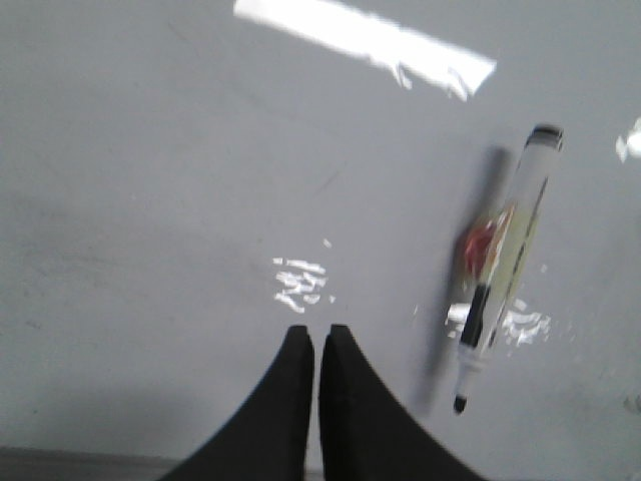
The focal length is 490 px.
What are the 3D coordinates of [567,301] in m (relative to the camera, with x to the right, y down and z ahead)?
(0.131, 0.043, 0.265)

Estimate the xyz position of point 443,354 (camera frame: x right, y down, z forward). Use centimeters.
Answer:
(6.0, 6.5, 24.2)

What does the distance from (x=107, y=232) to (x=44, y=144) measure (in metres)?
0.04

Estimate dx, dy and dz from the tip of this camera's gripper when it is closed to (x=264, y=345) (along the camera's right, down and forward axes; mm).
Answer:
(-24, 21, 96)

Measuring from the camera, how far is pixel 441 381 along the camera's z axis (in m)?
0.24

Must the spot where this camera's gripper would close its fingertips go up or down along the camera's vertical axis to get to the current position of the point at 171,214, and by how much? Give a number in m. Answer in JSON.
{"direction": "up", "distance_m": 0.035}

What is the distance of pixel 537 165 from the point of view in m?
0.24

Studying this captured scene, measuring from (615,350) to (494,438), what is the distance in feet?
0.29

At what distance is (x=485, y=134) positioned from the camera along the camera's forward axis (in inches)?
9.49

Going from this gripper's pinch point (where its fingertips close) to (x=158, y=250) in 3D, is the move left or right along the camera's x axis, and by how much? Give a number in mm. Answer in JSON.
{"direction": "left", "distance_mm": 64}

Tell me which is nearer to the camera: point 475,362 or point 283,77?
point 283,77

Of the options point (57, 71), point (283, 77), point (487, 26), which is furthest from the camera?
point (487, 26)

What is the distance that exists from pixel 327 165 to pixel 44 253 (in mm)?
115

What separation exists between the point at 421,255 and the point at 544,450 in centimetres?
13.4

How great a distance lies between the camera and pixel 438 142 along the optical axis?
0.23 m

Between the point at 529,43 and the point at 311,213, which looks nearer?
the point at 311,213

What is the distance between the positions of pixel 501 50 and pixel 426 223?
0.09m

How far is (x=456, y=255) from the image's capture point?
241 millimetres

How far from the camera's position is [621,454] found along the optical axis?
287mm

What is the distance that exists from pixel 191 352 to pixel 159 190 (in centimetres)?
6.7

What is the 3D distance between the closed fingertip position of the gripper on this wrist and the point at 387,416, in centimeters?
4.0

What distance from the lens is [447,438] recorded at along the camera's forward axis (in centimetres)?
24.7

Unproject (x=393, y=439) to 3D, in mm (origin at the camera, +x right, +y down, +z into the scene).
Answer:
(10, 31, 71)

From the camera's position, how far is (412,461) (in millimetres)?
66

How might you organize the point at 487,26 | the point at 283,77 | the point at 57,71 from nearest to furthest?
the point at 57,71 < the point at 283,77 < the point at 487,26

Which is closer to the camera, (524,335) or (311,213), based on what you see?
(311,213)

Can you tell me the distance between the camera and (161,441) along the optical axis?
200mm
